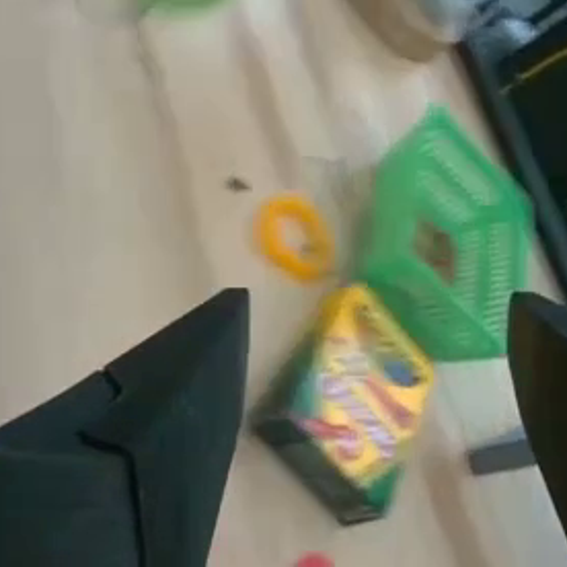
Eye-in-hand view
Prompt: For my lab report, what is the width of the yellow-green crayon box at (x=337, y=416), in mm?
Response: 73

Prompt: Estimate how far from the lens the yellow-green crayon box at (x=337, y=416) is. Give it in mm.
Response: 306

